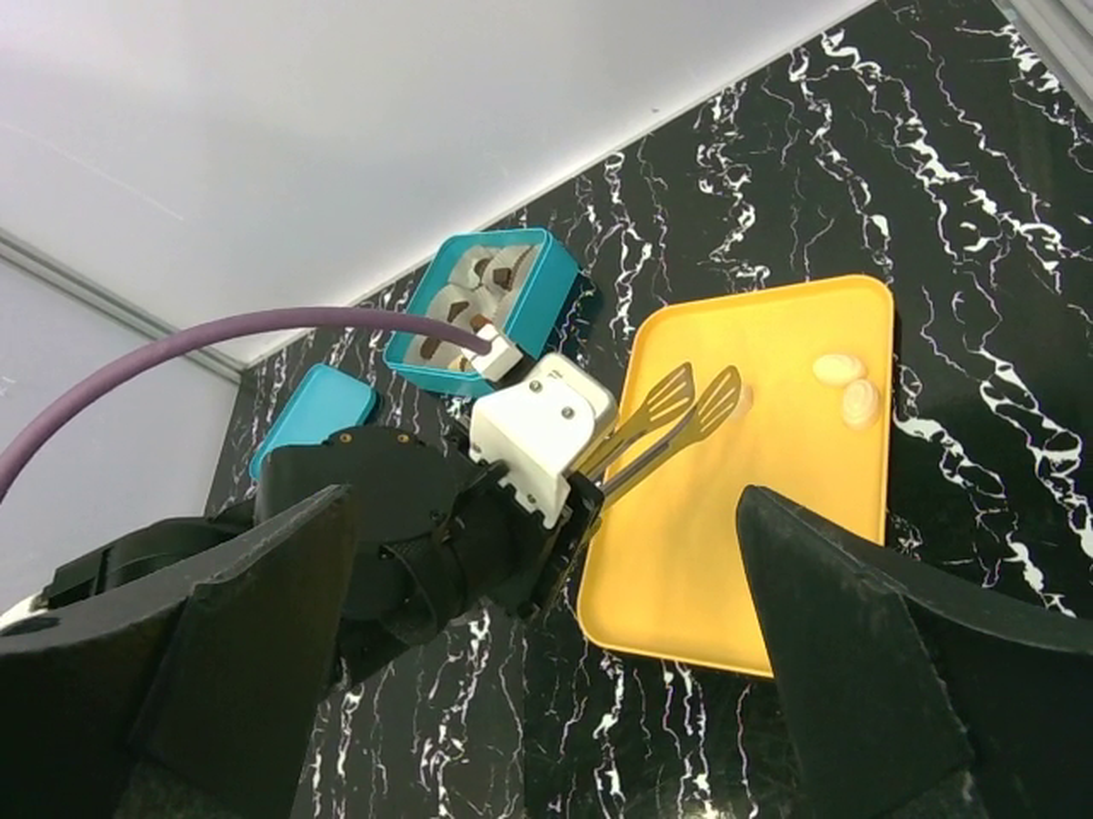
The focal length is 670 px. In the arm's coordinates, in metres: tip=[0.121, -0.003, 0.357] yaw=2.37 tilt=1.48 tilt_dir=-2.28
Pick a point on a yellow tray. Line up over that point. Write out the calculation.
Yellow tray: at (666, 596)
Where the gripper would land: (895, 720)
Offset right in the image ≈ -0.134 m
Offset up in the image ≈ 0.100 m
Image right, in the arm's axes = (cos(yaw), sin(yaw)) = (cos(2.37), sin(2.37)) = (-0.717, 0.697)
Image up, in the arm's axes = (-sin(yaw), cos(yaw)) = (-0.697, -0.717)
Move = offset right · image right + offset up · image up = -0.134 · (-0.717, 0.697) + 0.100 · (-0.697, -0.717) = (0.026, -0.165) m
Target = tip + move = (0.121, -0.003) + (0.026, -0.165) = (0.147, -0.168) m
Distance to move = √(0.026² + (-0.165)²) = 0.167 m
Lined up before the move (within 0.02 m)? 0.167 ≥ 0.02, so no
